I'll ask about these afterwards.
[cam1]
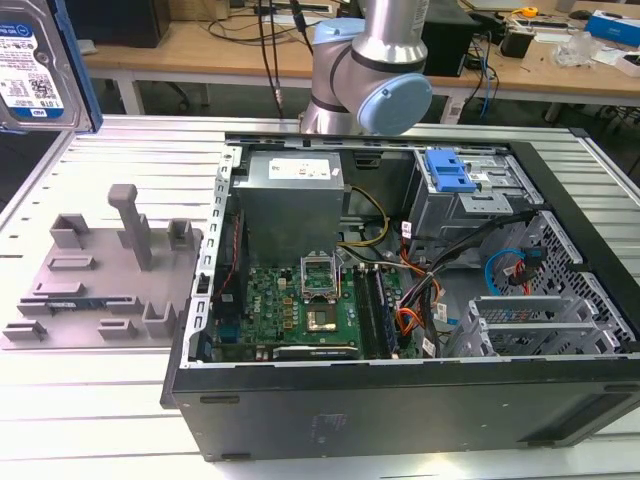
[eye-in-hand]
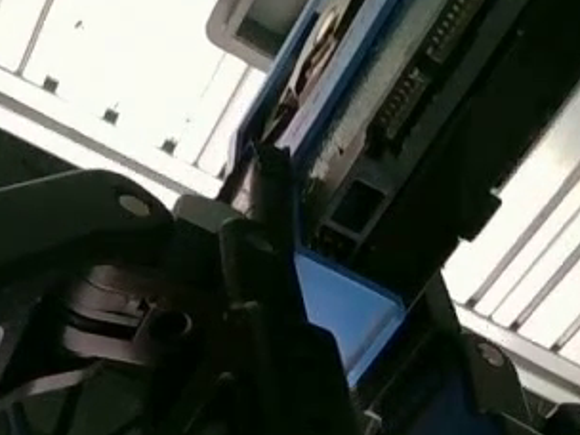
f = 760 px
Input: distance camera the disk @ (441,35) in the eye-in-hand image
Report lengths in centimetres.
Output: 11.4cm
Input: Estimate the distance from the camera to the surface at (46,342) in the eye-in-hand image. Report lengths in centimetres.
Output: 10.3cm
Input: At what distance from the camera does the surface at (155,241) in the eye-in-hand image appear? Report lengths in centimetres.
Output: 10.7cm
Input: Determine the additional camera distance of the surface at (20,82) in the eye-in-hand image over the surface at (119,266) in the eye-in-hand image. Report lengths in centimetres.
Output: 35.9cm
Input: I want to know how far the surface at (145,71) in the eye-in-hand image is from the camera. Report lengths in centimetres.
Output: 46.4cm
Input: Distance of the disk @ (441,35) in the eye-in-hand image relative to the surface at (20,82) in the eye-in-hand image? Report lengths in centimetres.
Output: 39.8cm
